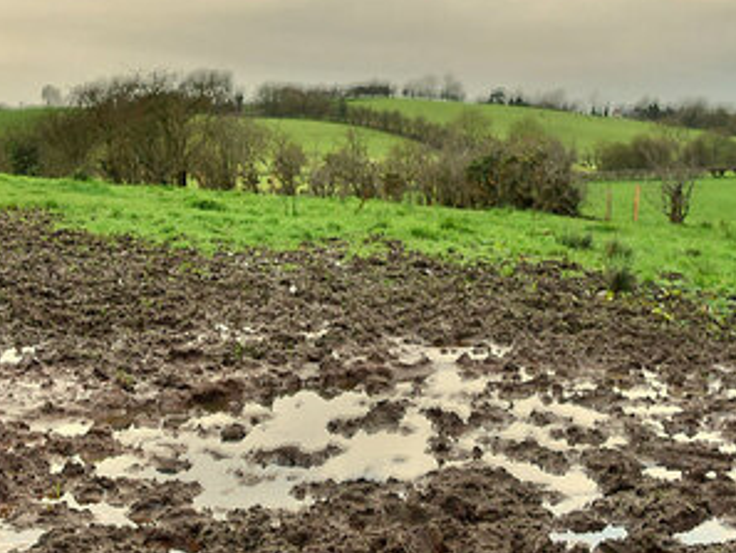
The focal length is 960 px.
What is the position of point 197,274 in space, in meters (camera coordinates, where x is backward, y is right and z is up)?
(-15.63, -2.83, 0.04)

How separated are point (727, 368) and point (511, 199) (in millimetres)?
22721

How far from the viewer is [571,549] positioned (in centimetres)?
627

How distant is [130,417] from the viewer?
28.2 feet

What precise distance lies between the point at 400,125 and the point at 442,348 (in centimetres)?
6763

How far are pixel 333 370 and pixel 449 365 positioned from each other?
1.43 metres

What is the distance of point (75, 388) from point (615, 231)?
20.0m

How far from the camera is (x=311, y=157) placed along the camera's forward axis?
3975cm

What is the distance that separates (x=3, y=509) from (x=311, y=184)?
32.4 m

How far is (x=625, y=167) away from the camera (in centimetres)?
5986

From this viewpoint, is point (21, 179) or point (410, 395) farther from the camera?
point (21, 179)

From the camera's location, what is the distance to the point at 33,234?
18791mm

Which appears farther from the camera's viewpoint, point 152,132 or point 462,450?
point 152,132

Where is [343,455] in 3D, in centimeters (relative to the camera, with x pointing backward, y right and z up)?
(-802, -22, -149)

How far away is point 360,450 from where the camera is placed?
816cm

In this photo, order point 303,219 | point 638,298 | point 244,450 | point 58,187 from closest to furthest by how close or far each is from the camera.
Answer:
point 244,450 → point 638,298 → point 303,219 → point 58,187

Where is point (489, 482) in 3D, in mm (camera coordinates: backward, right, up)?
(-7350, 898, -1552)

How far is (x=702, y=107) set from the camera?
252 feet

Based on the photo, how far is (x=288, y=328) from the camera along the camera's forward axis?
40.1 ft

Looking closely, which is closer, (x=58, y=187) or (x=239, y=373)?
(x=239, y=373)

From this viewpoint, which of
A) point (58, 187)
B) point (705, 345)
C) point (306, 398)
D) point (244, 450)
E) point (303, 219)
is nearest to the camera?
point (244, 450)

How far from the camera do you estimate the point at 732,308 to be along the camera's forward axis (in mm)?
15200

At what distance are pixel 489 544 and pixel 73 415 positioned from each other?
417 cm
